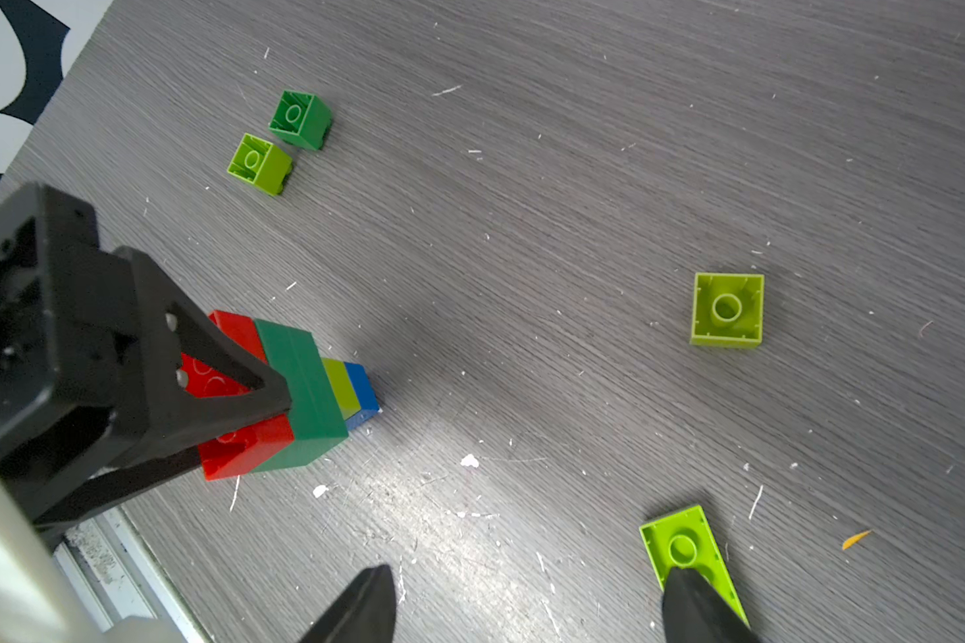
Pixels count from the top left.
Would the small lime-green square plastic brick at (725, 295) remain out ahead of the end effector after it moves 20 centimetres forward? No
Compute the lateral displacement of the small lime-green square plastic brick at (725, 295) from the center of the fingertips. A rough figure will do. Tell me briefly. Close to 9 centimetres right.
